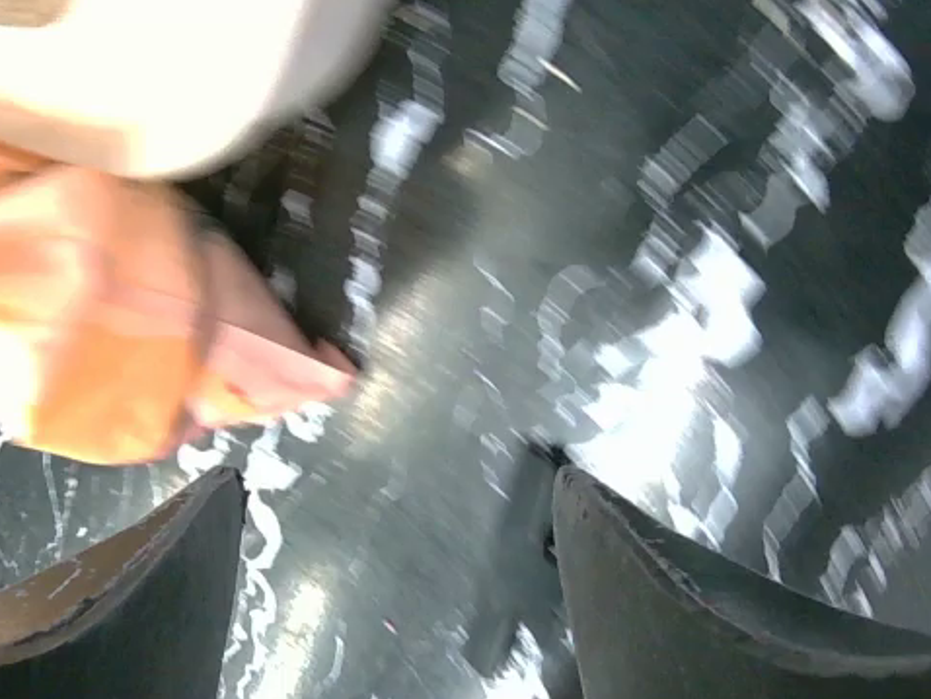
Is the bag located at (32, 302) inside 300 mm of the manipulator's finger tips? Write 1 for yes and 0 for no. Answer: 1
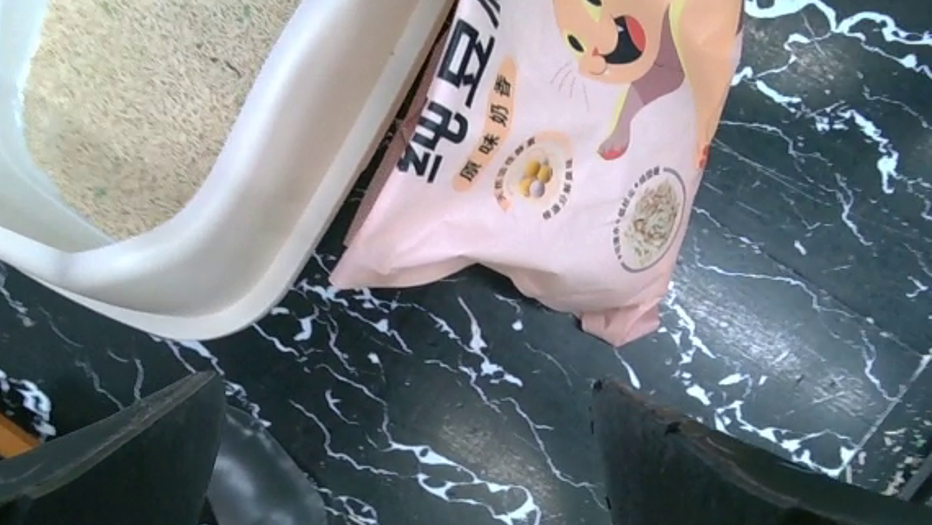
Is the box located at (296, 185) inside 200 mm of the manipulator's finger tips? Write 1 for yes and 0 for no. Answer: 1
